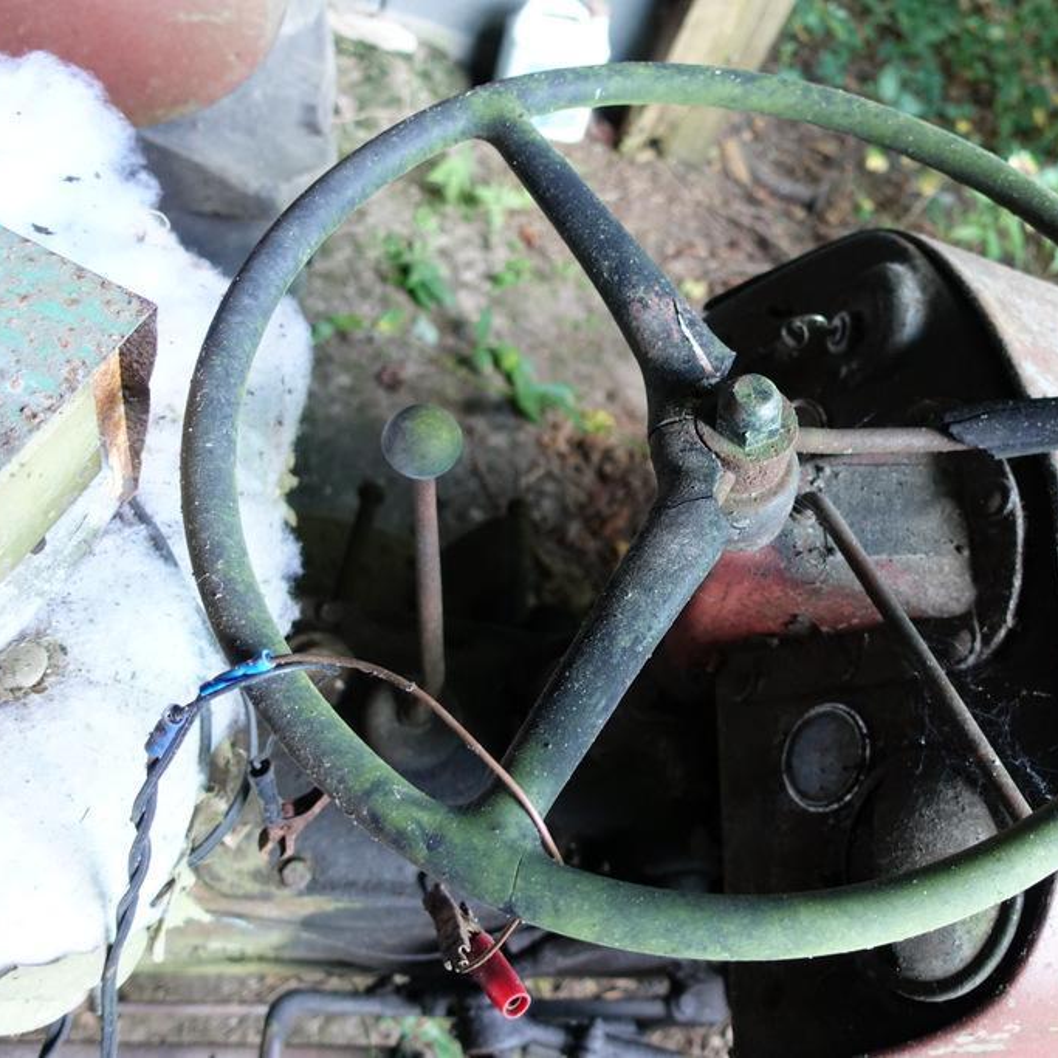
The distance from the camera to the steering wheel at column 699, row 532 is 714 mm.
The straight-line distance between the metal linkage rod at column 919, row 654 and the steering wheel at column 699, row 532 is 138 mm.
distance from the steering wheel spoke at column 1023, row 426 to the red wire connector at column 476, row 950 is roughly 315 mm
